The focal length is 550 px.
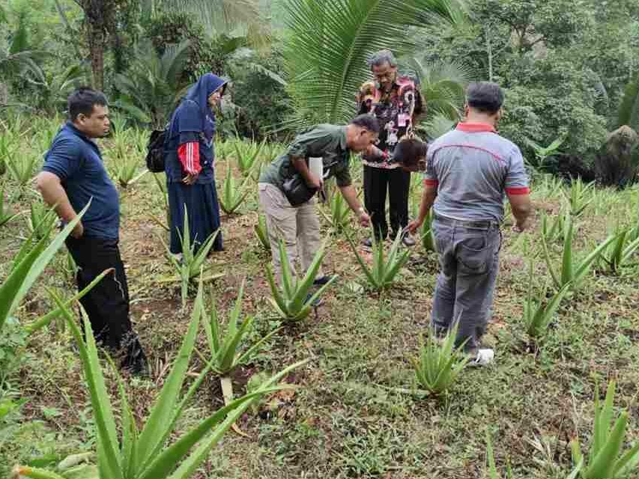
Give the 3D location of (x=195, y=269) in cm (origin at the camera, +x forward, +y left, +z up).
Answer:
(333, 75, -18)

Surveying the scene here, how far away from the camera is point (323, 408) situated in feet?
8.20

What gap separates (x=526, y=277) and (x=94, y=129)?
2815 mm

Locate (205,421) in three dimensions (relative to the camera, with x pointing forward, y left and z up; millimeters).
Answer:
(1217, 251, -402)

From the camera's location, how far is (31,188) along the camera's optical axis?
4499 mm

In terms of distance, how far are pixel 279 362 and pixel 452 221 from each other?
1.09m

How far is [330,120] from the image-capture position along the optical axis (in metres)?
4.35

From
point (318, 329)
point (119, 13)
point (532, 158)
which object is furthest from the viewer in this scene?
point (532, 158)

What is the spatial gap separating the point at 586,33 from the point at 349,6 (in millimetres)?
12444

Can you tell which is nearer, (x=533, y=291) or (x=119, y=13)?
(x=533, y=291)

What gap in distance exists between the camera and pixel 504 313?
3.31 m

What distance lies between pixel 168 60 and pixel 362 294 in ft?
32.0

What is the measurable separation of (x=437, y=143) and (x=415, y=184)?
113 inches

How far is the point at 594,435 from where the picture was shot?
1.99 meters

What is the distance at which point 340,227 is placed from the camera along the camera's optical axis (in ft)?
14.3

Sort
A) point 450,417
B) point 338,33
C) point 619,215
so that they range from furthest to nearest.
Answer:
point 619,215
point 338,33
point 450,417

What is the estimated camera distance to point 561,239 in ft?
14.6

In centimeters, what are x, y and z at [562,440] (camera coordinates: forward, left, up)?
(240, -104, -86)

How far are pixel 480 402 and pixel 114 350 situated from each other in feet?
5.64

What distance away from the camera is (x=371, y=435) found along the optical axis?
236 centimetres

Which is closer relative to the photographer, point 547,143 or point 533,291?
point 533,291

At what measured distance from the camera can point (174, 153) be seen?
349cm

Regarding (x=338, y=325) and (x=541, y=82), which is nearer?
(x=338, y=325)
